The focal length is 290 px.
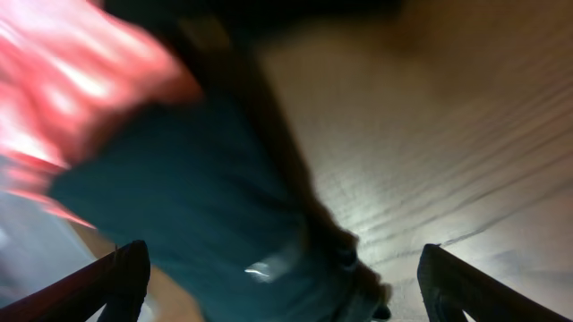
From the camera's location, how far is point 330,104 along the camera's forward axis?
147 mm

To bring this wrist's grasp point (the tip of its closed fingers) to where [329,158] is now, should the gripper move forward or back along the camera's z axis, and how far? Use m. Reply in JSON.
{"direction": "forward", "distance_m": 0.063}

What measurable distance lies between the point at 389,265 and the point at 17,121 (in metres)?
0.248

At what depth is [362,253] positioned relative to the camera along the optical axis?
0.175m

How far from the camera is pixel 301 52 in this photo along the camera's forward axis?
0.142 meters

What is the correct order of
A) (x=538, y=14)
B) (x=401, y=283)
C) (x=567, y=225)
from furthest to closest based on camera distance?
(x=401, y=283) → (x=567, y=225) → (x=538, y=14)

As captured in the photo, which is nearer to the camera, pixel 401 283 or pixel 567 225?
pixel 567 225

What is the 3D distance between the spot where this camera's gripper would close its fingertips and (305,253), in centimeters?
7.3

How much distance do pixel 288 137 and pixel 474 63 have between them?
0.302 feet

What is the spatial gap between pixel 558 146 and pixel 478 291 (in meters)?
0.103

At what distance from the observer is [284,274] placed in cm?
16.4

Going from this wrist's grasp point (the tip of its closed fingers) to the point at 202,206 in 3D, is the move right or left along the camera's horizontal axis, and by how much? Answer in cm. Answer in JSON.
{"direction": "left", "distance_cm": 4.3}

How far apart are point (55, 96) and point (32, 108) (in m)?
0.020

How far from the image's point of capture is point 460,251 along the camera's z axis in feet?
0.513

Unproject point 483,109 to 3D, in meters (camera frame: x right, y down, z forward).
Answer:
(0.089, -0.022, 0.129)

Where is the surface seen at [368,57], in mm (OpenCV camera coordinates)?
(39, -47, 134)

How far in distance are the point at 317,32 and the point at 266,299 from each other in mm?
149

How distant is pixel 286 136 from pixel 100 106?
10.9cm

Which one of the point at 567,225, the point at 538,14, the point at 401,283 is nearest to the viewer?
the point at 538,14

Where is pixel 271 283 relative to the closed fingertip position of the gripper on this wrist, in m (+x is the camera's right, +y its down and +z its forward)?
(-0.007, 0.036, 0.071)

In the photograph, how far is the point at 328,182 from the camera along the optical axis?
0.537 feet

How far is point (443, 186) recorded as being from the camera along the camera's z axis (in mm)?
146

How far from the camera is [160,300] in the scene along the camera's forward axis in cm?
25.1

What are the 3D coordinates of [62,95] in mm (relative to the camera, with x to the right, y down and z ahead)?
(-131, -38, 170)

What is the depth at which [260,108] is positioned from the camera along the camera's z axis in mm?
159

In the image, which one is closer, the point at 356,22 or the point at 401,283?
the point at 356,22

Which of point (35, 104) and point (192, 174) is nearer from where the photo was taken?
point (192, 174)
